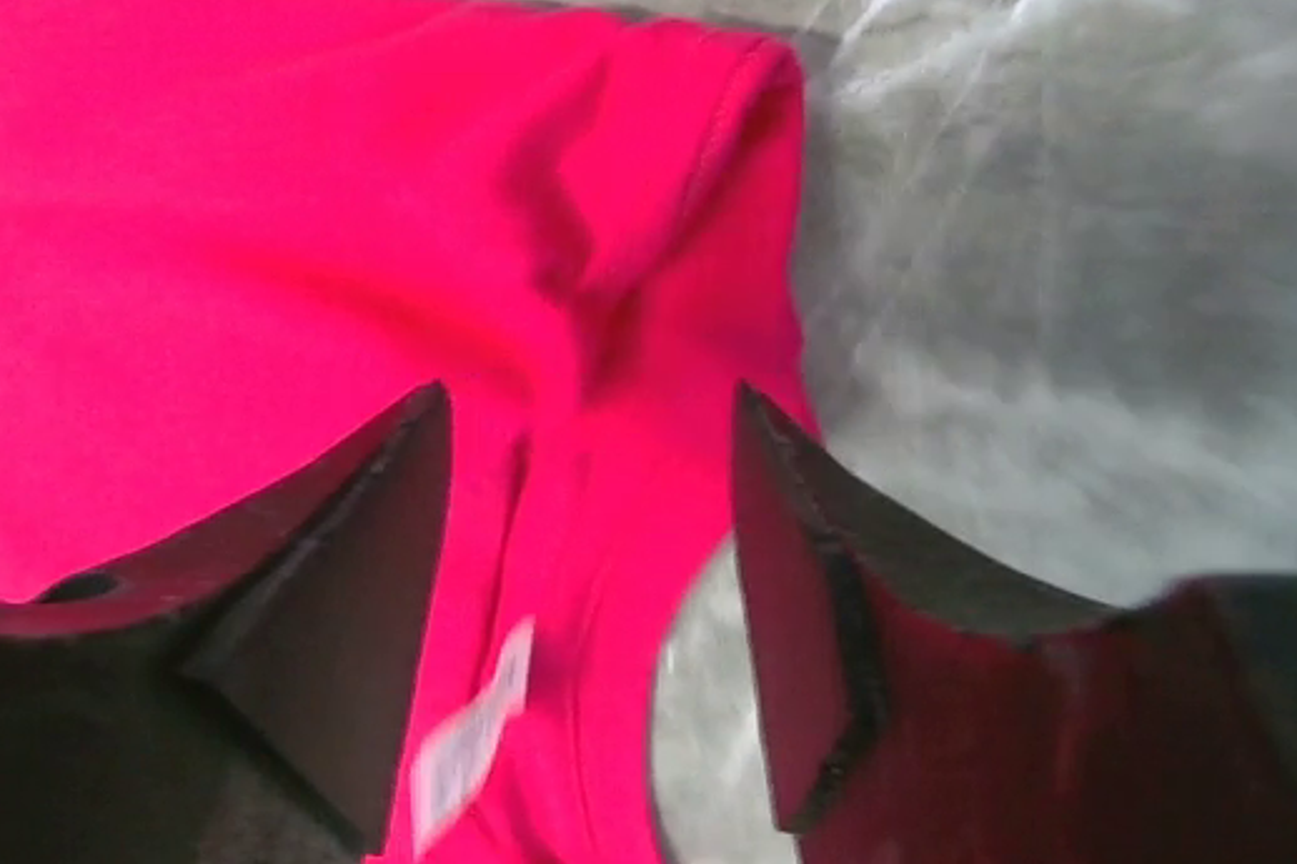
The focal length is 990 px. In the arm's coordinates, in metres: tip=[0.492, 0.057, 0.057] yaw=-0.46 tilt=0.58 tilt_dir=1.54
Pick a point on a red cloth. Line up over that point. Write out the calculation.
Red cloth: pixel (146, 224)
Spot straight below the gripper: (645, 323)
Error right in the image ~ -0.104 m
Error up in the image ~ 0.012 m
Image right, in the arm's axes = (cos(yaw), sin(yaw)) = (cos(-0.46), sin(-0.46)) = (0.896, -0.444)
Image up, in the arm's axes = (-sin(yaw), cos(yaw)) = (0.444, 0.896)
Move = error right * image right + error up * image up = -0.104 * (0.896, -0.444) + 0.012 * (0.444, 0.896) = (-0.088, 0.057) m
New position = tip + move = (0.492, 0.057) + (-0.088, 0.057) = (0.404, 0.114) m
Length of the move = sqrt((-0.088)**2 + 0.057**2) = 0.105 m
Lined up already (within 0.02 m)? 0.105 >= 0.02, so no
